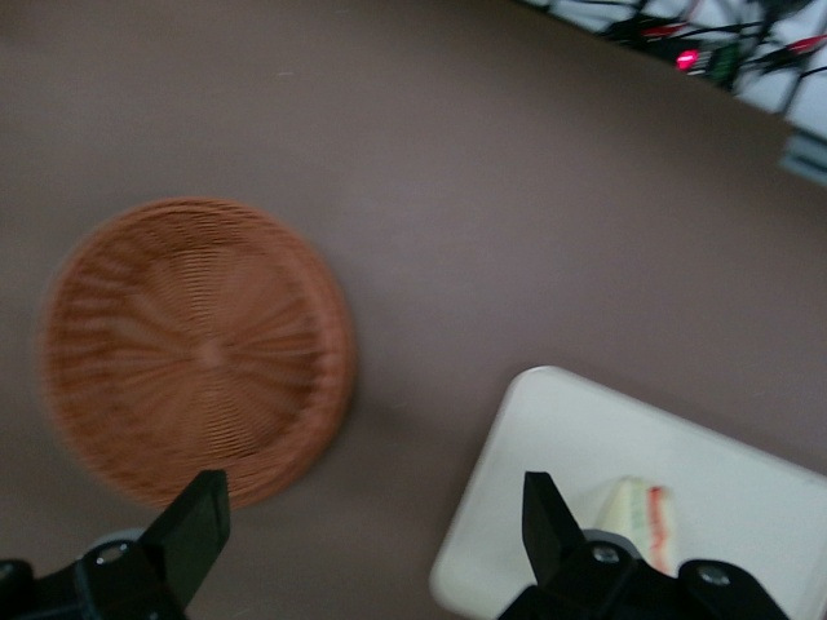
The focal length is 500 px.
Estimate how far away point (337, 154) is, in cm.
50.6
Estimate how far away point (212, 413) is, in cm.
50.0
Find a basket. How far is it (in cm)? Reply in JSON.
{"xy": [197, 345], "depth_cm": 50.4}
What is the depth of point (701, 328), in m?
0.502
